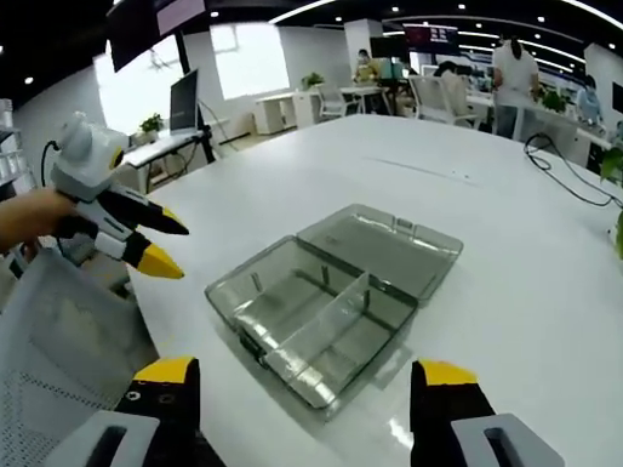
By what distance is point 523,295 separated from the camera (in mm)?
212

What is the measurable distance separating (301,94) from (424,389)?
3.999 m

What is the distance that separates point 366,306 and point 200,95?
495.3cm

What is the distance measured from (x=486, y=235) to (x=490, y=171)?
28.9 centimetres

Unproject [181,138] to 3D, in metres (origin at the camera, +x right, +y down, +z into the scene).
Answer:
(-0.457, -0.342, 0.784)

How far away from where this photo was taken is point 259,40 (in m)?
4.046

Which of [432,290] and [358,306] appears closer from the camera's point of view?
[432,290]

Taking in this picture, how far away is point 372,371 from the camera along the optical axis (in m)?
0.146

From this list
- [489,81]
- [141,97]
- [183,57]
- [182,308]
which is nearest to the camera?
[182,308]

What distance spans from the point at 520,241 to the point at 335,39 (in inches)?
255.64

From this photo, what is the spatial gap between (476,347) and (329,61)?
20.737ft

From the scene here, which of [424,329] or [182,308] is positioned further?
[182,308]

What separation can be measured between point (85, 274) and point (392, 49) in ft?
13.060

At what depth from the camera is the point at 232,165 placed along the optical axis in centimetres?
72.5

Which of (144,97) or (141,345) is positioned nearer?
(141,345)

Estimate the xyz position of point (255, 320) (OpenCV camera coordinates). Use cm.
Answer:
(-5.8, 8.9, 24.8)

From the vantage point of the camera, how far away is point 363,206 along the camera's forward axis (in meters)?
0.347

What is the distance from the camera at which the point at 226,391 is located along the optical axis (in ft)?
0.607

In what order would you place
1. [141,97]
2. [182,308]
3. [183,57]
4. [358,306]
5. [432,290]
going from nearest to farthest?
[432,290], [358,306], [182,308], [183,57], [141,97]

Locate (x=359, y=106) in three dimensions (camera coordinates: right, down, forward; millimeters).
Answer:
(674, -1796, 3258)

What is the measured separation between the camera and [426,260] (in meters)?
0.252

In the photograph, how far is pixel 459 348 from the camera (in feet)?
0.610

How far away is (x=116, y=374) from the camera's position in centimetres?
17.3
